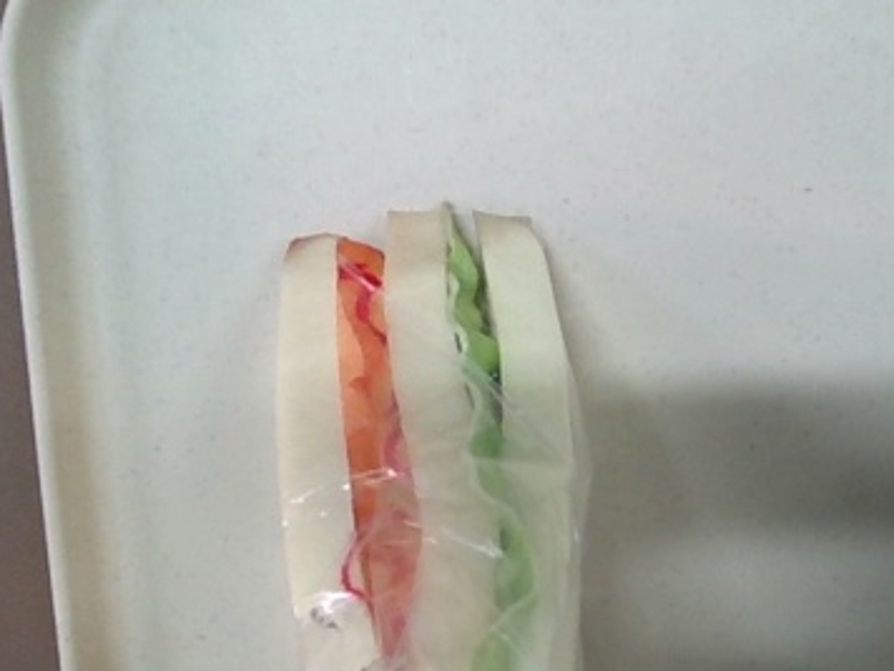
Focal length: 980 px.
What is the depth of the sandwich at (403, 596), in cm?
14.0
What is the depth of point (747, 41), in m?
0.183
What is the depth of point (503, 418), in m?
0.159
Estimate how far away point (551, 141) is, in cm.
18.9
